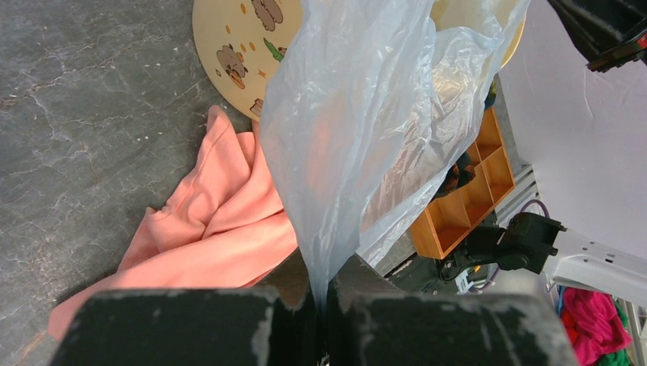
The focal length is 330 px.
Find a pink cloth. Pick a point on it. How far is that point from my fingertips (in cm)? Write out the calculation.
Where the fingertips would meet: at (324, 225), depth ≈ 14.9 cm
Pink cloth: at (603, 338), depth ≈ 78.0 cm
Ahead = object depth - fingertip depth = 78.0 - 14.9 = 63.1 cm
Right of the fingertips ≈ 65.7 cm
Down from the fingertips ≈ 35.1 cm
Distance = √(ahead² + right² + down²) = √(63.1² + 65.7² + 35.1²) = 97.6 cm
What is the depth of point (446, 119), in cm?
16.6
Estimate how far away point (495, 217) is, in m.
0.667
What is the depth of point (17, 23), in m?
0.278
